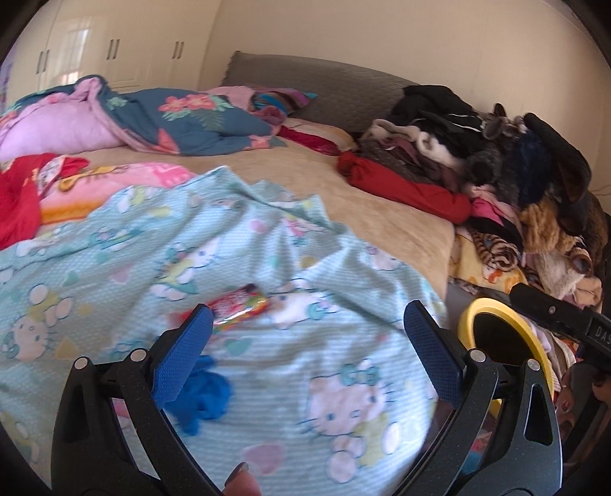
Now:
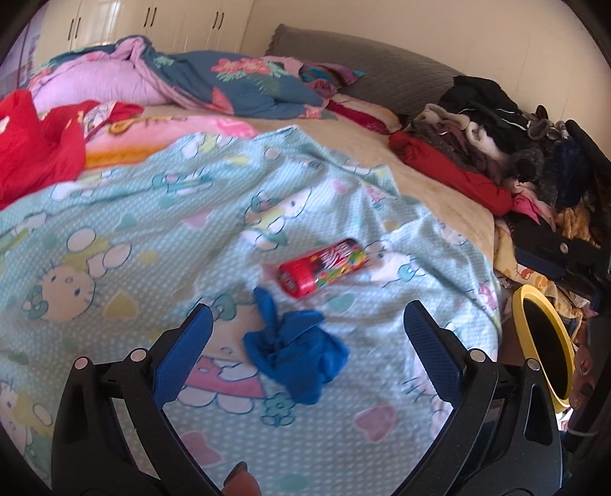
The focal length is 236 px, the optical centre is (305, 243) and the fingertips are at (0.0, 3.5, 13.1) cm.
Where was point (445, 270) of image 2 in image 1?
[365, 303]
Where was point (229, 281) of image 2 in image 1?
[139, 330]
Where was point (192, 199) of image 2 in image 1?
[121, 254]
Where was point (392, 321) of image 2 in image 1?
[290, 363]
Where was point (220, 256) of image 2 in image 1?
[132, 309]
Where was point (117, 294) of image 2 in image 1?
[64, 340]
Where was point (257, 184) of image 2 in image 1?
[176, 234]
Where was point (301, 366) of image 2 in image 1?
[184, 404]
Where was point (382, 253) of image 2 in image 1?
[286, 295]
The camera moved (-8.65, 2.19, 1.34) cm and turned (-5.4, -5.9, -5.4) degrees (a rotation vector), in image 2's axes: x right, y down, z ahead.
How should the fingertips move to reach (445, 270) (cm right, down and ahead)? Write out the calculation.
In image 1: (365, 303)
Lens distortion: too large to triangulate
Depth by eye ≈ 27.0 cm
Right of the camera ≈ 18.5 cm
Down from the camera ≈ 3.7 cm
Offset = (right, down, depth) - fingertips = (18.5, 3.7, 27.0) - (0.0, 3.5, 13.1) = (18.5, 0.2, 13.9) cm
Between the fingers? no
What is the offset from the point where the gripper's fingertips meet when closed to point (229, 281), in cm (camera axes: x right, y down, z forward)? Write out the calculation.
In image 1: (139, 330)
Lens distortion: too large to triangulate
Depth by eye ≈ 18.3 cm
Right of the camera ≈ -6.2 cm
Down from the camera ≈ 3.1 cm
Offset = (right, down, depth) - fingertips = (-6.2, 3.1, 18.3) - (0.0, 3.5, 13.1) = (-6.2, -0.4, 5.2) cm
Between the fingers? no
